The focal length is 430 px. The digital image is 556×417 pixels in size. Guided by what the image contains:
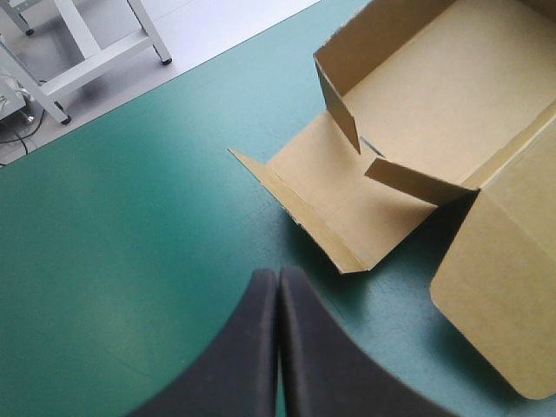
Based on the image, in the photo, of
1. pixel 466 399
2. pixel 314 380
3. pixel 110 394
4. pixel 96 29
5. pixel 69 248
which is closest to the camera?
pixel 314 380

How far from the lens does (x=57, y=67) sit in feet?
7.74

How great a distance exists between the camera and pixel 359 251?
0.46 metres

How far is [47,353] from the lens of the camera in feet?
1.69

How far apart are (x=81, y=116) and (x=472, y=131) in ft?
6.73

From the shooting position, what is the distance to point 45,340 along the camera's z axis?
525 mm

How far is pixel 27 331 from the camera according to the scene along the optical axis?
1.766 feet

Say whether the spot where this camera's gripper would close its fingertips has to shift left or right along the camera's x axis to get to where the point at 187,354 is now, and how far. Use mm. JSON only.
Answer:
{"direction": "left", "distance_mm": 97}

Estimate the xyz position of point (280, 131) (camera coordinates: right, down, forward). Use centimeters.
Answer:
(0.8, -8.0, 62.0)

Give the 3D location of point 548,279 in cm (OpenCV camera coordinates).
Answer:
(20.0, 6.8, 31.7)

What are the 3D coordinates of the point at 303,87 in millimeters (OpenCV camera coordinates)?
(44, -153, 657)

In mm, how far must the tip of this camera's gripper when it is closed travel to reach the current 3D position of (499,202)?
266

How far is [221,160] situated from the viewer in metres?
0.62

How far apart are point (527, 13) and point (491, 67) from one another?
0.08 metres

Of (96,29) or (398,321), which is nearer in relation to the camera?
(398,321)

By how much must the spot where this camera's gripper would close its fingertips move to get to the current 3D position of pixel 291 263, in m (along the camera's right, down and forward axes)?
(0.018, 0.058, 0.383)

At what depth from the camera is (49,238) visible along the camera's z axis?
0.61 metres

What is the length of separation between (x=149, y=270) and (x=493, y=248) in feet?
1.29

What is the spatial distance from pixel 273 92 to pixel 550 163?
0.42 metres

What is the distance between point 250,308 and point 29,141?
2363mm

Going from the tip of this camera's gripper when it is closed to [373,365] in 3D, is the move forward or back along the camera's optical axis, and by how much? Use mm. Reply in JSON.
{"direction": "back", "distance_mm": 48}

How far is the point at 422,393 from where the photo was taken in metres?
0.40

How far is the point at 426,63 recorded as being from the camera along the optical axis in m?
0.52

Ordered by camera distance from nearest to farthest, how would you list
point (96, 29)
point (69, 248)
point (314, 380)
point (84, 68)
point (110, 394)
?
point (314, 380), point (110, 394), point (69, 248), point (84, 68), point (96, 29)

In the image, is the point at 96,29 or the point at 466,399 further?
the point at 96,29

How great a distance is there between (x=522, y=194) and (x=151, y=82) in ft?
6.79

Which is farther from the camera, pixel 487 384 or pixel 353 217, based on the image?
pixel 353 217
